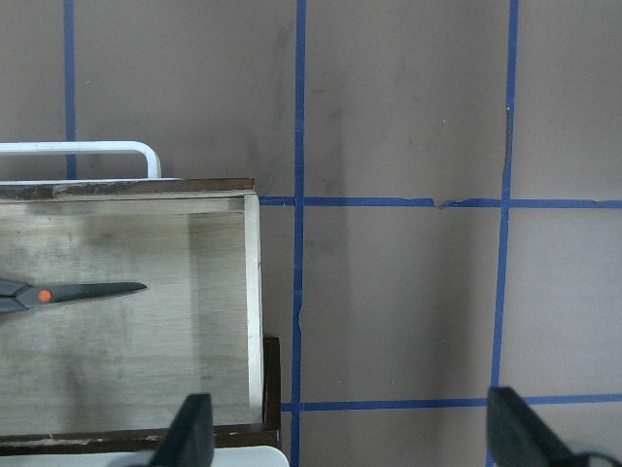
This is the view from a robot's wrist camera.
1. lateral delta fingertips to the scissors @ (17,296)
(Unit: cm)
25.9 centimeters to the left
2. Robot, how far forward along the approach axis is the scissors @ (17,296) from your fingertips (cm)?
21.5 centimeters
